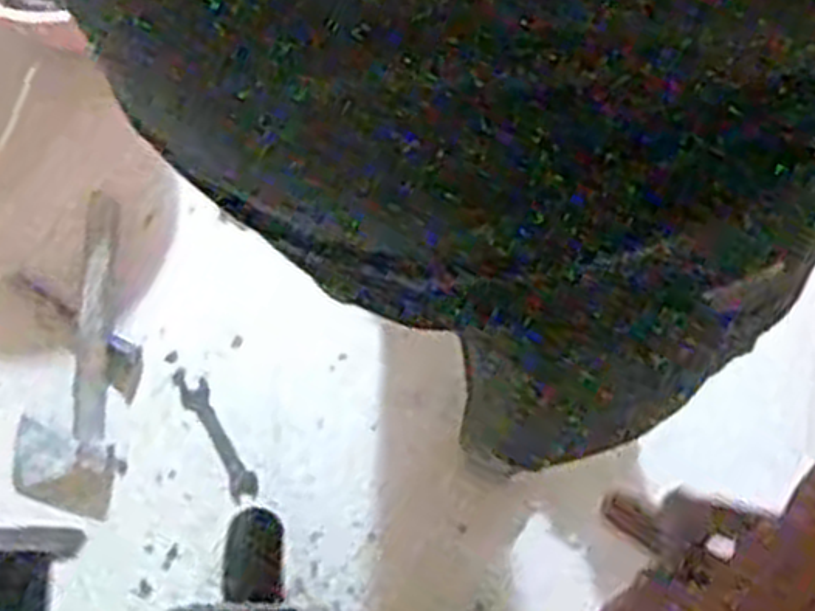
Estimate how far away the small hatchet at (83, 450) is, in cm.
138.9
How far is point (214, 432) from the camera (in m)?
1.37
